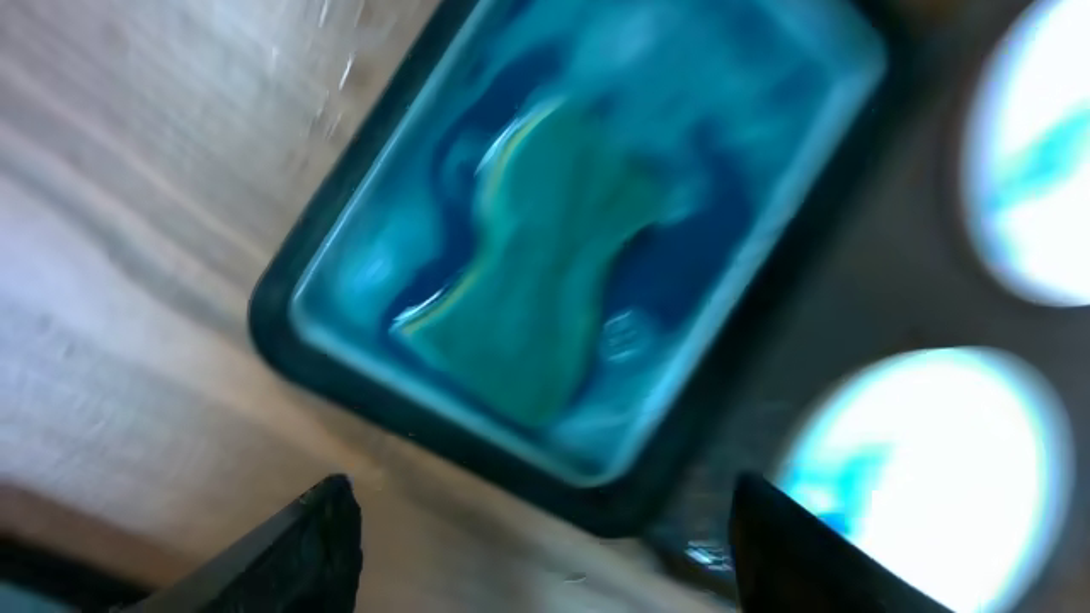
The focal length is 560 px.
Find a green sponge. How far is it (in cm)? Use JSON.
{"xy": [569, 196], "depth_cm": 24.4}
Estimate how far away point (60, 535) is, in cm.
21.8
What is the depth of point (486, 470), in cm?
25.7
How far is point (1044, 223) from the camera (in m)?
0.317
